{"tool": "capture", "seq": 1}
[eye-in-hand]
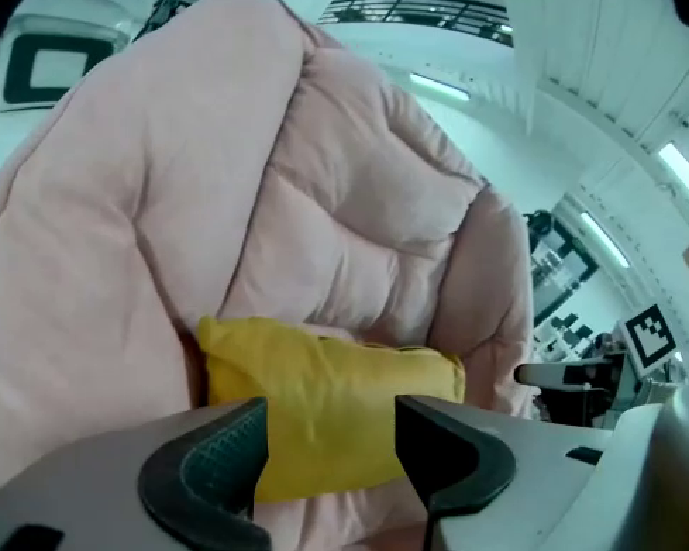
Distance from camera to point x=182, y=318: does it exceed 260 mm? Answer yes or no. No
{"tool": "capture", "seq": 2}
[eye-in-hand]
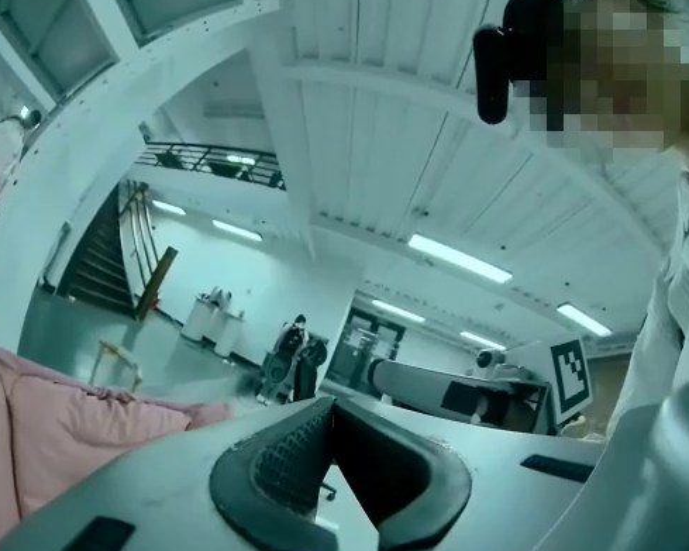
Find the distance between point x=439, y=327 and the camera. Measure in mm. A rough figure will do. Roughly 4771 mm
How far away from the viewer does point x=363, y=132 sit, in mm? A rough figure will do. Roughly 1690 mm
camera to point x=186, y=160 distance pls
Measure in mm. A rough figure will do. Roughly 3642 mm
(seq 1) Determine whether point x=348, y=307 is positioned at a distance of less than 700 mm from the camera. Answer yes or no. Yes
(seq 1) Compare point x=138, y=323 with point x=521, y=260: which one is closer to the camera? Point x=138, y=323
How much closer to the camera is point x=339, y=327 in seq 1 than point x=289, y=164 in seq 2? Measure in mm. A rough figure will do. 1734 mm
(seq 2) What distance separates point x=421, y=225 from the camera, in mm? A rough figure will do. Roughly 2491 mm
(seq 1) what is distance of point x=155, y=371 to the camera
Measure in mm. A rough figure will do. Roughly 101 mm
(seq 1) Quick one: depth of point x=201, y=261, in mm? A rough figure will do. Roughly 153 mm
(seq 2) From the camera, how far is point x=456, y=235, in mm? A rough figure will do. Roughly 2394 mm
